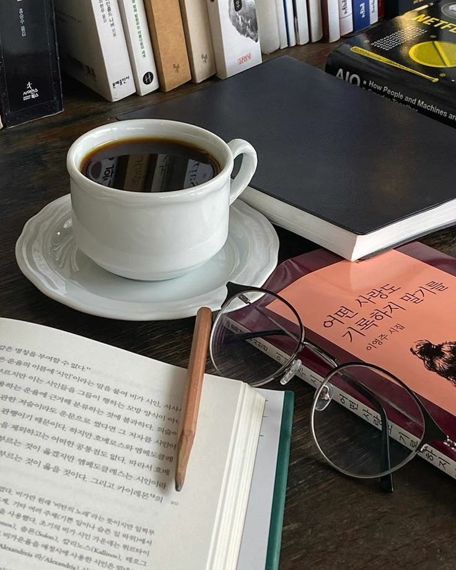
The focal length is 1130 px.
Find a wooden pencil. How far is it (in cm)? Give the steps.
Position in the image: (192, 392)
Edges: (177, 490), (206, 306)
Span in pixels = √((206 − 177)² + (490 − 306)²) = 186 px
Actual span ≈ 8.6 cm
Distance from the camera = focal length × actual span ÷ span in pixels = 1130 × 8.6 ÷ 186 = 52.2 cm
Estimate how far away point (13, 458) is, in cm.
49.6
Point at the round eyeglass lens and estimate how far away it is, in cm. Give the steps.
Position in the image: (366, 421)
Edges: (325, 379), (406, 462)
Span in pixels = √((406 − 325)² + (462 − 379)²) = 116 px
Actual span ≈ 5.6 cm
Distance from the camera = focal length × actual span ÷ span in pixels = 1130 × 5.6 ÷ 116 = 54.6 cm
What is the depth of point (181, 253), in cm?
60.3
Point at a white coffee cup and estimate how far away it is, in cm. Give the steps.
Position in the image: (157, 214)
Edges: (74, 230), (252, 175)
Span in pixels = √((252 − 74)² + (230 − 175)²) = 186 px
Actual span ≈ 9.9 cm
Distance from the camera = focal length × actual span ÷ span in pixels = 1130 × 9.9 ÷ 186 = 60.1 cm
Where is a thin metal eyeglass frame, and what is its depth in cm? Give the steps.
Position in the image: (336, 369)
Edges: (228, 298), (417, 451)
Span in pixels = √((417 − 228)² + (451 − 298)²) = 243 px
Actual span ≈ 11.8 cm
Distance from the camera = focal length × actual span ÷ span in pixels = 1130 × 11.8 ÷ 243 = 54.9 cm
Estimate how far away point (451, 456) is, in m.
0.519
